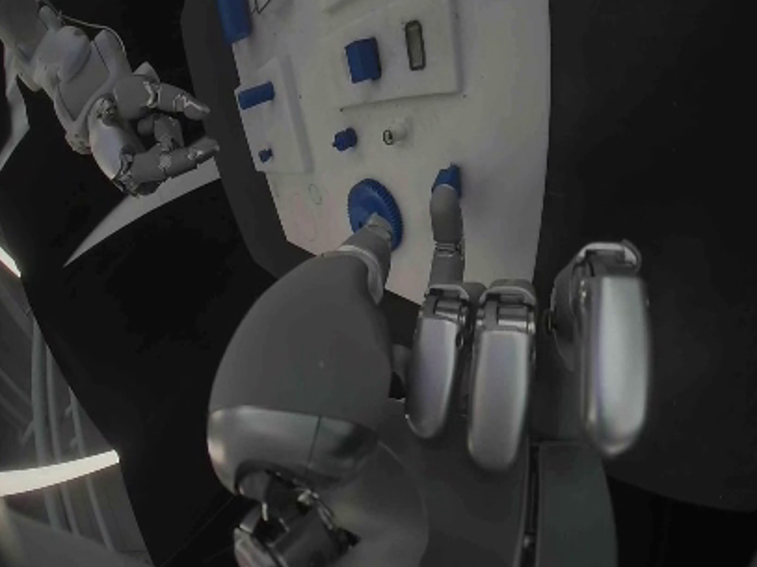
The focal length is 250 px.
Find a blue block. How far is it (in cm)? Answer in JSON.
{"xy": [363, 56], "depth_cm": 13.6}
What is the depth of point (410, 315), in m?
0.268
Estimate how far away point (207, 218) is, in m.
1.265
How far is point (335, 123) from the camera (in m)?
0.211
